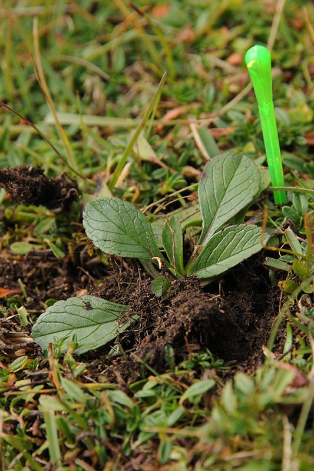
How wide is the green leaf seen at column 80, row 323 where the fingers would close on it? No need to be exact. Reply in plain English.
The physical width of the green leaf seen at column 80, row 323 comes out to 19 mm.
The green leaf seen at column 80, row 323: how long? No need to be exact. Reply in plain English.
The length of the green leaf seen at column 80, row 323 is about 35 mm.
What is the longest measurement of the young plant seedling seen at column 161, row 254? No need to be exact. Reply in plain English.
Judging from the image, the young plant seedling seen at column 161, row 254 is about 96 mm long.
